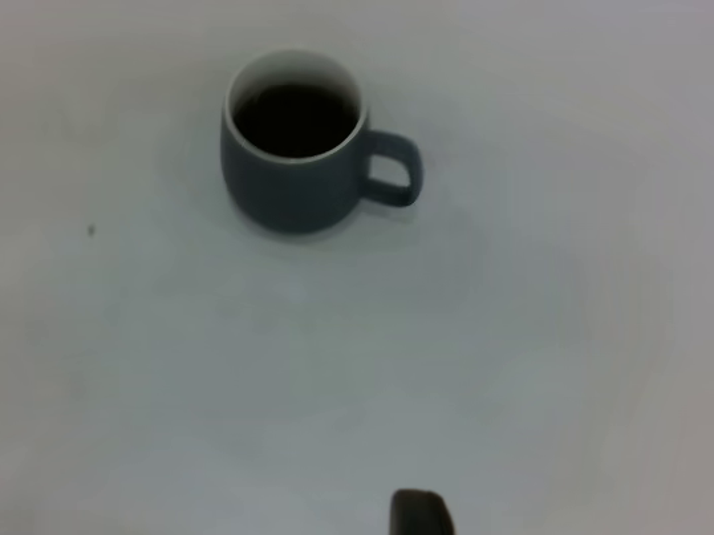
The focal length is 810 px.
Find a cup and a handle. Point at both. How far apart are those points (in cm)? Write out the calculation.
Cup: pixel (293, 195), depth ≈ 49.0 cm
Handle: pixel (385, 145), depth ≈ 49.8 cm
Difference in the image plane ≈ 6.5 cm
Depth difference = 49.8 - 49.0 = 0.8 cm
Straight-line distance = sqrt(difference in the image plane^2 + depth difference^2) = sqrt(6.5^2 + 0.8^2) = 6.5 cm
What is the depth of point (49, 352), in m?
0.498
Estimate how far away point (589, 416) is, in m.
0.486
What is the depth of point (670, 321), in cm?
50.9
